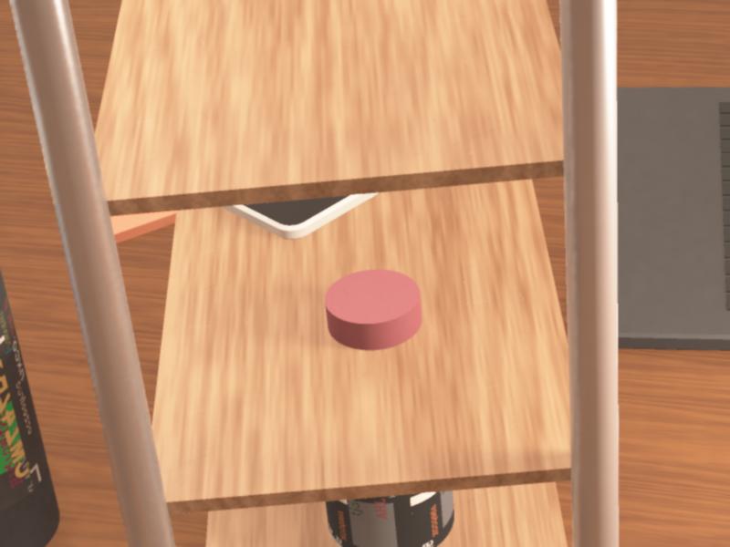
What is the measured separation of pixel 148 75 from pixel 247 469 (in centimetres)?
17.3

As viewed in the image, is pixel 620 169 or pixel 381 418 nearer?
pixel 381 418

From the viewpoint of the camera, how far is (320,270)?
0.86 meters

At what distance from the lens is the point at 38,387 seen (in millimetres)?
1066

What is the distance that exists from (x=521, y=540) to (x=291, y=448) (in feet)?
0.67

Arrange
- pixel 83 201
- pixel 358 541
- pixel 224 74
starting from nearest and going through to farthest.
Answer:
1. pixel 83 201
2. pixel 224 74
3. pixel 358 541

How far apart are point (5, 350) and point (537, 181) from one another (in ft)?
1.54

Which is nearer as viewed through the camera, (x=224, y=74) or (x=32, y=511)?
(x=224, y=74)

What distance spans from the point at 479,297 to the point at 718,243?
33.0 cm

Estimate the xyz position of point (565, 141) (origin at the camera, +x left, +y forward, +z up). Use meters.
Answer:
(-0.073, 0.633, 0.048)

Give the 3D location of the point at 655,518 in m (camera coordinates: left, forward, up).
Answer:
(-0.155, 0.922, -0.131)

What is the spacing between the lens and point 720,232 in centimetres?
112.4

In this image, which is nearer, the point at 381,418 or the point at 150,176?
the point at 150,176

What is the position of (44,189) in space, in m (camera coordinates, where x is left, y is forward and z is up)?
(0.236, 1.270, 0.062)

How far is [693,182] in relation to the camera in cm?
117.8

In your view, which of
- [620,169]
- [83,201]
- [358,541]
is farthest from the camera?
[620,169]

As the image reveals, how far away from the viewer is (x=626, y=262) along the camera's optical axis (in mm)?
1105

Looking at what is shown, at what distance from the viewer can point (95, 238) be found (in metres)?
0.64

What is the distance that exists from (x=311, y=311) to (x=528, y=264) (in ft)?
0.36

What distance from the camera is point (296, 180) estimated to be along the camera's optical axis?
25.41 inches

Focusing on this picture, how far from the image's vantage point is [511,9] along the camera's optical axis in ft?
2.46

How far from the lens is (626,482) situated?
3.108 ft

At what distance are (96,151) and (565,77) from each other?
0.17 m
